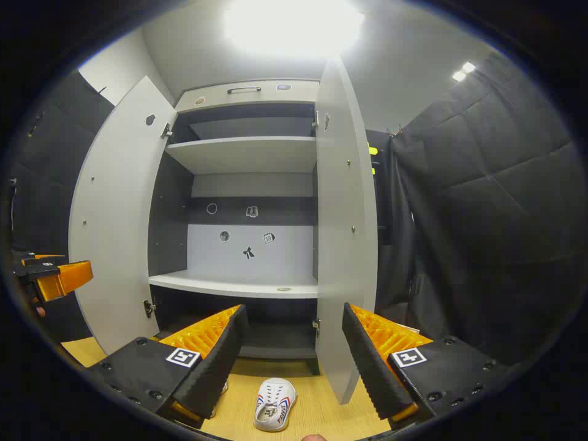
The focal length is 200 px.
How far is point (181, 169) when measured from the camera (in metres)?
0.596

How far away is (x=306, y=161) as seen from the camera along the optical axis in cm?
61.5

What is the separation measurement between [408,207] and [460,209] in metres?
0.266

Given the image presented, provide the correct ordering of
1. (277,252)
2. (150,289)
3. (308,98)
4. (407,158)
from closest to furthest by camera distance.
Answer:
1. (150,289)
2. (308,98)
3. (277,252)
4. (407,158)

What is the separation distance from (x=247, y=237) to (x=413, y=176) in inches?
32.95

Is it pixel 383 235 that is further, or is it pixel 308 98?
pixel 383 235

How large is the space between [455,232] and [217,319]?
2.952 ft

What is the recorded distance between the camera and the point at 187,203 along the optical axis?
25.75 inches

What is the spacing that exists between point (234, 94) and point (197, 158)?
28.3 cm

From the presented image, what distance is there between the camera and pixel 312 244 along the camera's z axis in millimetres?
674

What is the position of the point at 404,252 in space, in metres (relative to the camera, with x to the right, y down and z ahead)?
(0.497, 0.158, 0.770)

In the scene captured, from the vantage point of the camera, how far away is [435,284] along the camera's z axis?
680mm

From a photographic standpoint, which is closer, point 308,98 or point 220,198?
point 308,98

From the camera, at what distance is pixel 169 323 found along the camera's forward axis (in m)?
0.432

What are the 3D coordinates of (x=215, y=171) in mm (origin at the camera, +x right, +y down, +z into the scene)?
(-297, -211, 683)

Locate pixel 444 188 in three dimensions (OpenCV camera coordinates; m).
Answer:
(0.669, -0.168, 0.675)

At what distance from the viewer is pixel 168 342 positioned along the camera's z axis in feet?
0.227

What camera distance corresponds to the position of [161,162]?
1.531 ft

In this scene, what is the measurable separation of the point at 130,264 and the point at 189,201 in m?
0.399

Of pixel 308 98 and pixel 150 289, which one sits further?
pixel 308 98

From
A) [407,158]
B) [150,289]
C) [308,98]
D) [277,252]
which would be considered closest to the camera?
[150,289]

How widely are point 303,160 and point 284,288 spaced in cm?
44.2

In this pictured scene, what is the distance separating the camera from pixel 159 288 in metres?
0.433
